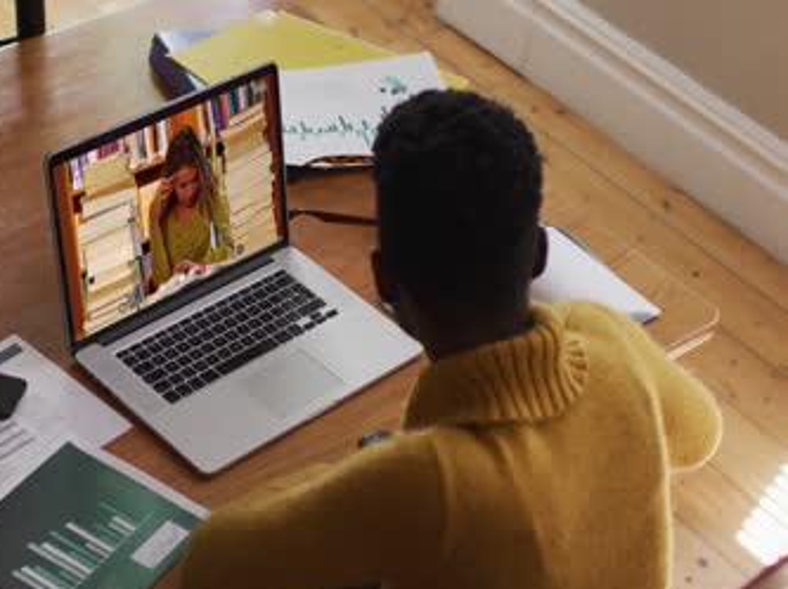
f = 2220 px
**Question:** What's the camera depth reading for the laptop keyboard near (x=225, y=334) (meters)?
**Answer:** 2.82 m

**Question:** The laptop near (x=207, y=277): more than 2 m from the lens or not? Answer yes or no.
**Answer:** Yes

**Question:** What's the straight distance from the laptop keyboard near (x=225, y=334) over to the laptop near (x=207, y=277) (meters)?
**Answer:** 0.09 m

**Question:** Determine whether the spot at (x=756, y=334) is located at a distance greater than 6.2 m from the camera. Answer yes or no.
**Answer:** No

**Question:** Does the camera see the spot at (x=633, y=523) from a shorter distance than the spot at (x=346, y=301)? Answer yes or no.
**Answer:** Yes

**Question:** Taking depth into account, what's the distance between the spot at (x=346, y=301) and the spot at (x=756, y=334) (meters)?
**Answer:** 1.46 m

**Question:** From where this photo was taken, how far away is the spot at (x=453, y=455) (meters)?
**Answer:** 2.32 m

